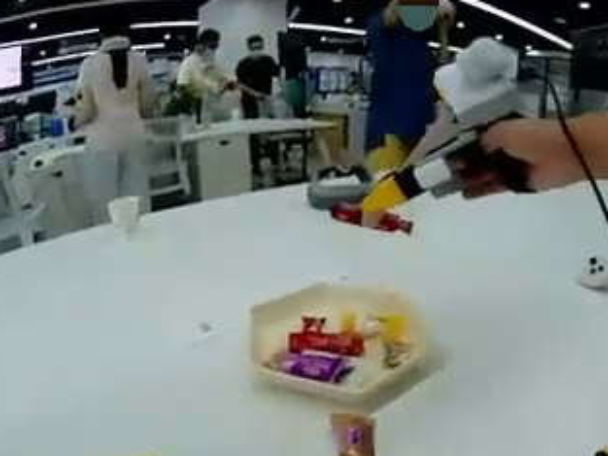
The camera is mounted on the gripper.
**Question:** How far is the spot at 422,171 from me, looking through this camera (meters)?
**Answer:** 0.356 m

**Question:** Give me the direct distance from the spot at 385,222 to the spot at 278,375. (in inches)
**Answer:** 7.3 in

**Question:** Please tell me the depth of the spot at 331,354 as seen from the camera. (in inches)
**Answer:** 16.6 in

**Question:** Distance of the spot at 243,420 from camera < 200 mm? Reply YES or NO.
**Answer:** NO

